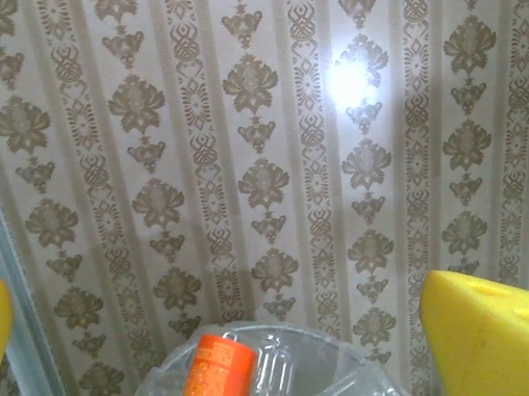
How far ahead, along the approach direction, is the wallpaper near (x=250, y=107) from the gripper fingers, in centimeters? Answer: 41.1 cm
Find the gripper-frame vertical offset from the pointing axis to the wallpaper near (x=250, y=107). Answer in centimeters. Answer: Down 10.6 cm
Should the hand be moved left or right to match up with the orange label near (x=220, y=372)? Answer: Right
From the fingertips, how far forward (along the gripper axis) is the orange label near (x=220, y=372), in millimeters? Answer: 160 mm
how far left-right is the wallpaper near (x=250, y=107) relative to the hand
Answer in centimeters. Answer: Right 5.4 cm
